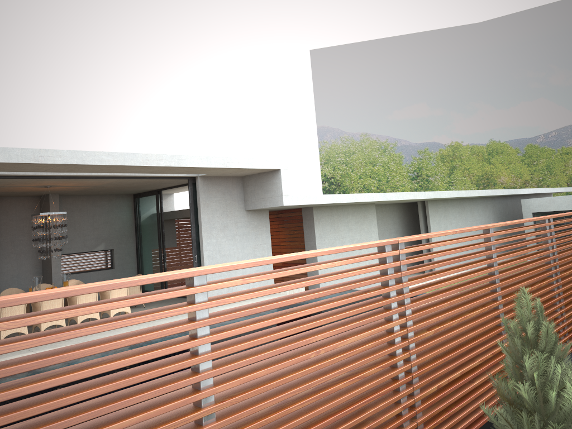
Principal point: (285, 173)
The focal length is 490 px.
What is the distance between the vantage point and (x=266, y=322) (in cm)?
280

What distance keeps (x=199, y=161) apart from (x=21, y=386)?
8828 mm

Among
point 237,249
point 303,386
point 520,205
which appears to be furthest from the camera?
point 520,205

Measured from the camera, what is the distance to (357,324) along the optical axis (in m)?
3.36

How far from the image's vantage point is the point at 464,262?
21.8 metres

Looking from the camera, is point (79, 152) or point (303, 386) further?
point (79, 152)

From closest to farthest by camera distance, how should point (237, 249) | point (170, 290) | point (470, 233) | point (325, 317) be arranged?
point (170, 290) → point (325, 317) → point (237, 249) → point (470, 233)

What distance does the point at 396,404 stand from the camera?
12.0 ft

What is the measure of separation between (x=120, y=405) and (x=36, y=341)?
19.1 inches

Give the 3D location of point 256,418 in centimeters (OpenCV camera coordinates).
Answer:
(-16, 135, 272)

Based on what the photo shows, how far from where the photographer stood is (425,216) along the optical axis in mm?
20588

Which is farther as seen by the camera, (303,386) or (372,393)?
(372,393)

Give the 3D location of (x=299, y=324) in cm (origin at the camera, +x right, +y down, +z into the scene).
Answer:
(8, 93, 304)

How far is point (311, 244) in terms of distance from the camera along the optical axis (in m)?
15.3

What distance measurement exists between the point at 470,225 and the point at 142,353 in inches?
879

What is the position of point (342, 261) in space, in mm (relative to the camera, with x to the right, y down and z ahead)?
(384, 596, 3340)

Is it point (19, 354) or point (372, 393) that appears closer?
point (372, 393)

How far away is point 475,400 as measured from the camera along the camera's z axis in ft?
14.7

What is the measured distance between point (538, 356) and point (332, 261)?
61.2 inches

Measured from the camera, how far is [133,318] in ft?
7.38

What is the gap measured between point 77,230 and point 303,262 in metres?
6.98

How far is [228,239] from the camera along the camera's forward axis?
12792mm

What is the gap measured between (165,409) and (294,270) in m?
1.06
